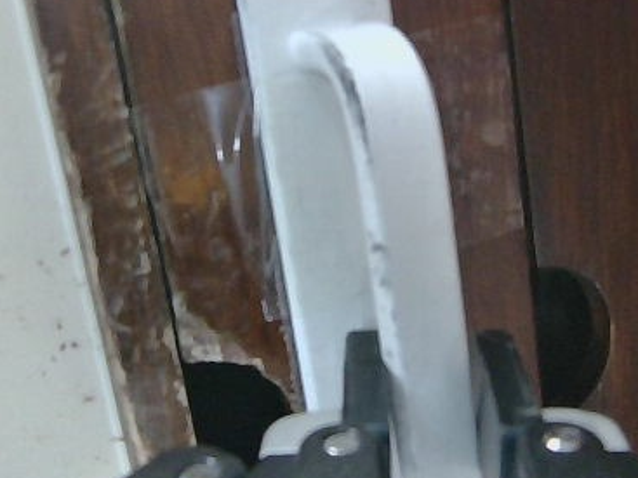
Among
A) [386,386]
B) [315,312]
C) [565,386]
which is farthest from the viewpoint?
[565,386]

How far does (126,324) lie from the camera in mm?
161

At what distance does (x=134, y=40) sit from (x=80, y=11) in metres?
0.01

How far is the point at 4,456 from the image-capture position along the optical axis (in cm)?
16.4

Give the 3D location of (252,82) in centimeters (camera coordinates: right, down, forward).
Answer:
(-1.3, -3.0, 15.5)

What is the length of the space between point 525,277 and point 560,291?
11 mm

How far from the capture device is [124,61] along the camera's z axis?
0.15 meters

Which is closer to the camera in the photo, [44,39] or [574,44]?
[44,39]

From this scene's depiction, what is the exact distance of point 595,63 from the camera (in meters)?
0.18

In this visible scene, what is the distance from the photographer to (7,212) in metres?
0.15

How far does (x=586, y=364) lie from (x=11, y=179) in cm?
13.6

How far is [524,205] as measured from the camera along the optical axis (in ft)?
0.60

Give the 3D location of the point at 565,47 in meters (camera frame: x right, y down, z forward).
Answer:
(0.055, -0.043, 0.176)

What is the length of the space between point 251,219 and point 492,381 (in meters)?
0.06

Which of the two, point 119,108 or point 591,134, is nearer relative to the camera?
point 119,108

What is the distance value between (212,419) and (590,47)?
115 millimetres

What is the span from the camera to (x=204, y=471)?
0.11 meters

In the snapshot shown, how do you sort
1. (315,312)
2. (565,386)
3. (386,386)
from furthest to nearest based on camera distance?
(565,386), (315,312), (386,386)

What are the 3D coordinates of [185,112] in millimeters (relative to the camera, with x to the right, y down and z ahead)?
(-25, -24, 153)

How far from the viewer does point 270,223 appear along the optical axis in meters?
0.16

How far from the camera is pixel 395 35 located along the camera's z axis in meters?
0.14

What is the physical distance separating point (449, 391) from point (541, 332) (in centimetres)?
5.8

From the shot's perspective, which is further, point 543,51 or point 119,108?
point 543,51
